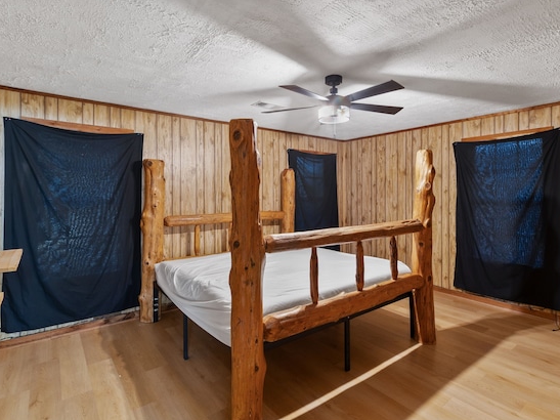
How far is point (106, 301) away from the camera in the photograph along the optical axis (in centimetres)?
331

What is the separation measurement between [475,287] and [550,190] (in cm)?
142

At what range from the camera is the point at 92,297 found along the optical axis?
323 centimetres

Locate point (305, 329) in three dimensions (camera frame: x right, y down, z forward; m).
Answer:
(0.17, 0.78, 2.00)

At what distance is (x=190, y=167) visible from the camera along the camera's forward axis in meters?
3.89

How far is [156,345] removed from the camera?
2858mm

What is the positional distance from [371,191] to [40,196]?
14.4ft

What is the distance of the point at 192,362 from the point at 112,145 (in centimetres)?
233

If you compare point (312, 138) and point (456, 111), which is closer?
point (456, 111)

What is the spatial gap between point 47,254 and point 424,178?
365cm

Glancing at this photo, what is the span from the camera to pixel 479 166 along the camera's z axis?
3.72 meters

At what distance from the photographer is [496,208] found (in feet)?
11.8

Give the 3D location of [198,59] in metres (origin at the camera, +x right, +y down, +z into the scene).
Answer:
(-0.61, -1.12, 2.28)

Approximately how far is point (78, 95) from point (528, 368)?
469 centimetres

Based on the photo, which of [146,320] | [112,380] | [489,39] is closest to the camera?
[489,39]

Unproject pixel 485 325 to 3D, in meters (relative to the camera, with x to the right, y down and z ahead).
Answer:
(2.17, 1.22, 3.16)

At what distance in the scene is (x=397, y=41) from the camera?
195 cm

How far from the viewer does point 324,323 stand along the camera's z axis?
2.08m

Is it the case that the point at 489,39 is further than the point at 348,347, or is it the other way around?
the point at 348,347

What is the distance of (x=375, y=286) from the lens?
2.42 metres

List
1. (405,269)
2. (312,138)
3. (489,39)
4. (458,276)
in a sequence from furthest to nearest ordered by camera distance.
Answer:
1. (312,138)
2. (458,276)
3. (405,269)
4. (489,39)

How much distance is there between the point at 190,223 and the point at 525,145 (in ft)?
13.0
